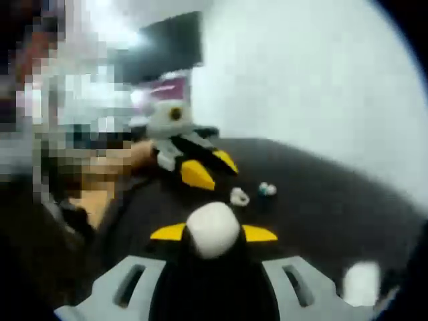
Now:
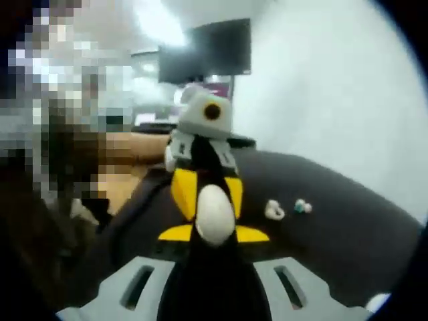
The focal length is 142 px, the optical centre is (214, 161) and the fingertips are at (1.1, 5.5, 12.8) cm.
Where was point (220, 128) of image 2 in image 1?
[184, 124]
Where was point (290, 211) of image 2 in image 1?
[254, 195]
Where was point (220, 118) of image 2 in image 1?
[182, 117]
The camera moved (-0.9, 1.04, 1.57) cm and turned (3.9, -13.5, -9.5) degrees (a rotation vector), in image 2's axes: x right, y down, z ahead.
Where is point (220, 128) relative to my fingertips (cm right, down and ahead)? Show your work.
Same point in image 1: (184, 124)
Lens distortion: small
With the camera's turn undone = (184, 124) rotated by (-3.9, 13.5, 9.5) degrees = (223, 133)
Disparity in y = 133 − 128 = 5 px, too small to triangulate
Depth ≈ 19.7 cm
Right of the camera = (x − centre x) × depth ÷ focal length = (220 − 214) × 19.7 ÷ 142 = 0.8 cm
Down from the camera = (y − centre y) × depth ÷ focal length = (128 − 161) × 19.7 ÷ 142 = -4.6 cm
From the fingertips = (right, down, depth) − fingertips = (0.8, -4.6, 19.7) − (1.1, 5.5, 12.8) = (-0.3, -10.1, 6.9) cm
If I closed now, would that point be between the fingertips? no
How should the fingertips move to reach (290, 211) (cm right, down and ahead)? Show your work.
Same point in image 1: (254, 195)
Lens distortion: too large to triangulate
Depth ≈ 18.0 cm
Right of the camera ≈ 11.4 cm
Down from the camera ≈ 7.5 cm
From the fingertips = (right, down, depth) − fingertips = (11.4, 7.5, 18.0) − (1.1, 5.5, 12.8) = (10.3, 2.0, 5.2) cm
If I closed now, would that point be between the fingertips? no
